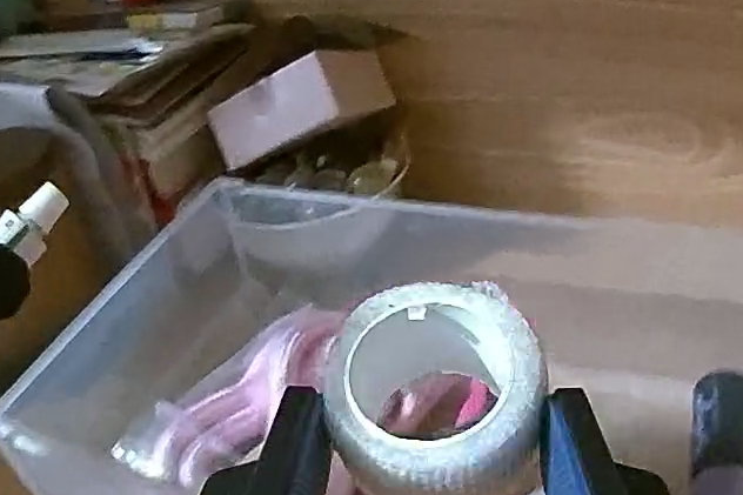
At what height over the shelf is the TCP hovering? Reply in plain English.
The fingertips are 5.1 inches off the shelf.
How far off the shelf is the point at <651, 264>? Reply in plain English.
Relative to the shelf, the height of the point at <651, 264> is 2.4 inches.
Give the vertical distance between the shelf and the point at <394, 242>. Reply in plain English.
Measured up from the shelf, the point at <394, 242> is at 2.2 inches.
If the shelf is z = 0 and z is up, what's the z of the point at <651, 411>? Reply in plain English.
Measured up from the shelf, the point at <651, 411> is at 0.0 inches.
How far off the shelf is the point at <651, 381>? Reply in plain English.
Relative to the shelf, the height of the point at <651, 381> is 0.0 inches.
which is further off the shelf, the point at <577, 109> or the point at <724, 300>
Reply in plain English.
The one that's higher is the point at <577, 109>.
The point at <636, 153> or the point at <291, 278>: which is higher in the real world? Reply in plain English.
Of the point at <636, 153> and the point at <291, 278>, the point at <636, 153> is higher.
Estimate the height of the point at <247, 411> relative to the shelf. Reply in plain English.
The point at <247, 411> is 1.5 inches above the shelf.
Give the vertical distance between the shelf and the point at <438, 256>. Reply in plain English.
The point at <438, 256> is 2.1 inches above the shelf.
